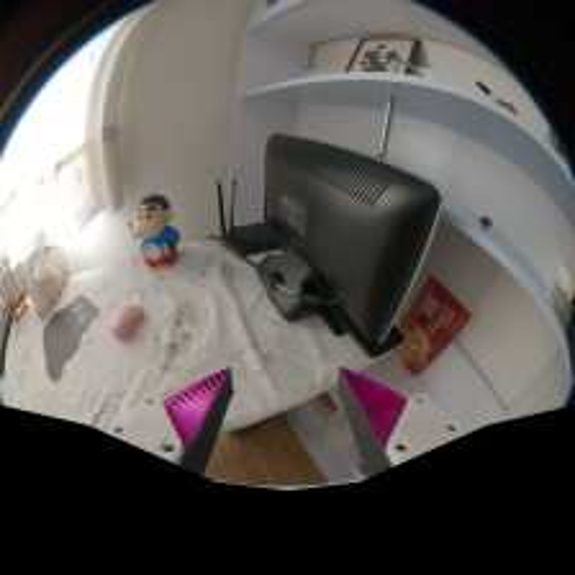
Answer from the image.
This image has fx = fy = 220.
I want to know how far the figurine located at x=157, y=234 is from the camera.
~54.5 centimeters.
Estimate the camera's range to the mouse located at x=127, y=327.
~42.4 centimeters.
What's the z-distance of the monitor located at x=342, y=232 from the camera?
~36.2 centimeters.
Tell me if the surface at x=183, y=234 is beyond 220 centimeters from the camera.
Nope.
